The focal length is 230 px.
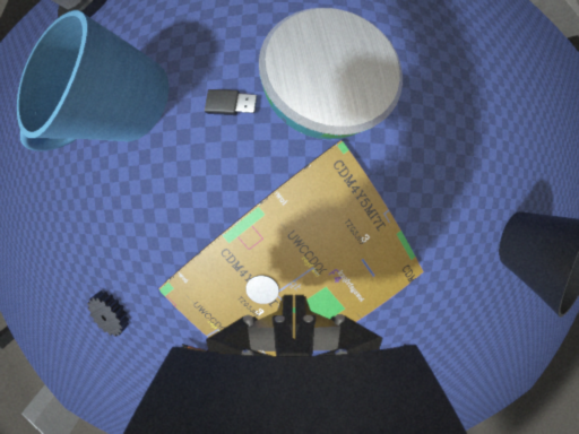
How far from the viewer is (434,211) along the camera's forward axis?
161 mm

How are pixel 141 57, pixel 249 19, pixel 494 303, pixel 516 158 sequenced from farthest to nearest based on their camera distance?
pixel 494 303, pixel 516 158, pixel 249 19, pixel 141 57

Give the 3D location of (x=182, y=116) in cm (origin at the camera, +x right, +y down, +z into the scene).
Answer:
(-7.6, -7.1, 14.2)

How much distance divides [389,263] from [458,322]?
0.148 m

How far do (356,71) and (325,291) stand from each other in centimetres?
14.3

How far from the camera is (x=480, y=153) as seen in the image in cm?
15.0

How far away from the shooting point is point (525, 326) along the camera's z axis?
8.27 inches

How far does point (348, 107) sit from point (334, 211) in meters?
0.065

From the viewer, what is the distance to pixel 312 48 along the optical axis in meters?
0.102

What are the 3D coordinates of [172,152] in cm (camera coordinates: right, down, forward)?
(-8.4, -4.7, 14.7)

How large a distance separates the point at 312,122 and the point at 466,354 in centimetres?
33.9

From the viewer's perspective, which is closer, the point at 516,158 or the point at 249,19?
the point at 249,19

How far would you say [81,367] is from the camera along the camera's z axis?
0.699 ft

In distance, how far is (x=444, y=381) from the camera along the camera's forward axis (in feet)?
0.721

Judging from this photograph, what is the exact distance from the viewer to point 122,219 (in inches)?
6.22

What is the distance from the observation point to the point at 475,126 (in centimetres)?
14.4

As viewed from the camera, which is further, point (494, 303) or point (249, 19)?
point (494, 303)
